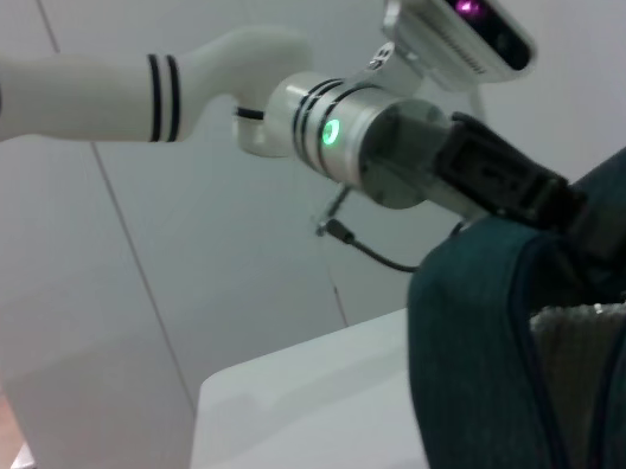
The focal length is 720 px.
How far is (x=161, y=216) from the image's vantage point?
56.56 inches

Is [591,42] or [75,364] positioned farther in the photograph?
[75,364]

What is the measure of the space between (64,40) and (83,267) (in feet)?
1.455

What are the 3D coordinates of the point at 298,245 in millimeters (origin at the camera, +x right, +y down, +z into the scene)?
(-30, 23, 1471)

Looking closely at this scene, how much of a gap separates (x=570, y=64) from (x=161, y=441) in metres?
1.131

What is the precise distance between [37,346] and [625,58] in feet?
4.004

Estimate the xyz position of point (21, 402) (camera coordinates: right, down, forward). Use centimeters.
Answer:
(-60.6, 35.0, 150.9)

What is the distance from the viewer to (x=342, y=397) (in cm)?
69.3

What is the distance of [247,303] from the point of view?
1493 mm

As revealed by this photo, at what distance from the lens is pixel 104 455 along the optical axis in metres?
1.554

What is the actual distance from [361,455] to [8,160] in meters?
1.073

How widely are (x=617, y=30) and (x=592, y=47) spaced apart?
60 millimetres

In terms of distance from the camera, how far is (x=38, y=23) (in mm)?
1284

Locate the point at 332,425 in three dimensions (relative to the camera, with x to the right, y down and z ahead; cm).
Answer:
(1.8, 17.3, 65.0)

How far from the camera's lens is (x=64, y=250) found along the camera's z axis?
144.6 centimetres

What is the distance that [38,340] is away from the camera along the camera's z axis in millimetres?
1484

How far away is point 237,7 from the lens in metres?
1.299

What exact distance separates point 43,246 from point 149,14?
0.508m

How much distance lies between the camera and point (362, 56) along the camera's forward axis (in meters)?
1.324

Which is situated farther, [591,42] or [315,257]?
[315,257]
